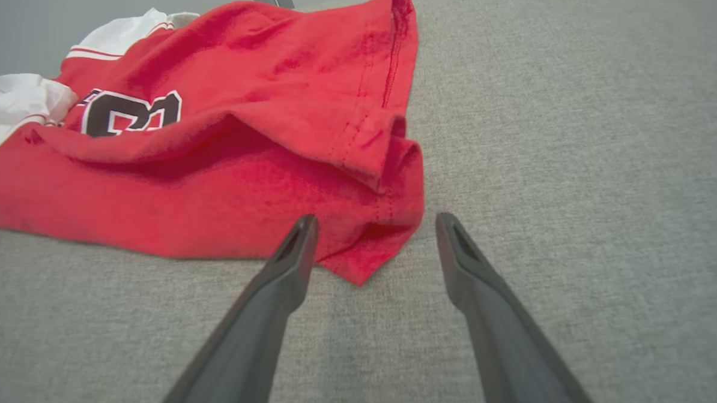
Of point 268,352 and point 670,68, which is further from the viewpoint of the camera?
point 670,68

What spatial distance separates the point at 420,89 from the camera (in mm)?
180

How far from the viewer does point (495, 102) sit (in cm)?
16.2

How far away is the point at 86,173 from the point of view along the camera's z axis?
0.17m

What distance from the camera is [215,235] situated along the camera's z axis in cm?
13.7

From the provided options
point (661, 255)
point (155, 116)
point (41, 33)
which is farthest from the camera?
point (41, 33)

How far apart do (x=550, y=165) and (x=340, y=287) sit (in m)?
0.11

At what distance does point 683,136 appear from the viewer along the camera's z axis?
0.429 feet

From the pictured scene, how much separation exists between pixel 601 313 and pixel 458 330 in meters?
0.05

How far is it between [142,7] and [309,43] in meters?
0.62

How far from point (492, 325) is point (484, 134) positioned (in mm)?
111

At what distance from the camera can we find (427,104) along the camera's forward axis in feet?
0.56

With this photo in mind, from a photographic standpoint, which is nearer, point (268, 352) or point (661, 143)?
point (268, 352)

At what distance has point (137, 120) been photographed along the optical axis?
213 mm

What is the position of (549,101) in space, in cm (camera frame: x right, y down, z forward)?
(10.4, -5.4, 15.6)

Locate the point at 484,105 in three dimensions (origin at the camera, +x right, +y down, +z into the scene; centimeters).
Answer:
(7.0, -5.4, 16.2)

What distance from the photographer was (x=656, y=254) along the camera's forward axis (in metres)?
0.11

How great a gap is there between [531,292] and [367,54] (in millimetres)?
172

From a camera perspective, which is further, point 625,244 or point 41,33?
point 41,33

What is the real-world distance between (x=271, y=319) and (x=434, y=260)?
7.2 centimetres

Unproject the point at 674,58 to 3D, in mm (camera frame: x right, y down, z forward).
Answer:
(190, -86, 162)

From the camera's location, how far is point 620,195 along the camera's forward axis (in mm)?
120

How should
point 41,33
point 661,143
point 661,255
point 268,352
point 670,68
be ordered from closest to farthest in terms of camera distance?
point 268,352 < point 661,255 < point 661,143 < point 670,68 < point 41,33
